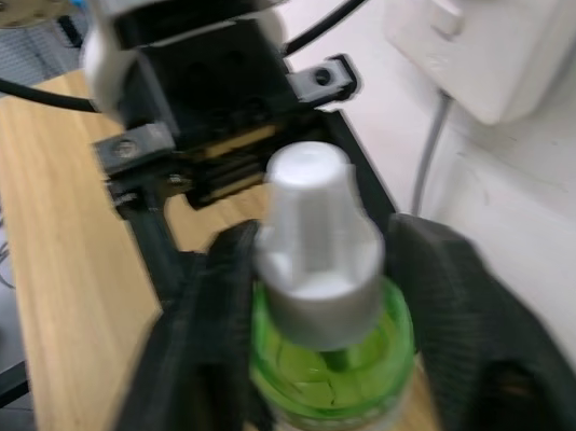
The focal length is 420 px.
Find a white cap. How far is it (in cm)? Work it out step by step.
Position in the image: (319, 247)
Opposite edges: (317, 350), (322, 143)
Span in pixels = √((322 - 317)² + (350 - 143)²) = 207 px
Actual span ≈ 4.4 cm
Distance = focal length × actual span / span in pixels = 420 × 4.4 / 207 = 8.9 cm
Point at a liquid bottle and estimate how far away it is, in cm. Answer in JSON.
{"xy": [333, 344], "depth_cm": 8.9}
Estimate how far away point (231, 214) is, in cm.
35.3
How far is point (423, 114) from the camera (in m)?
0.27
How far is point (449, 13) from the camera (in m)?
0.18
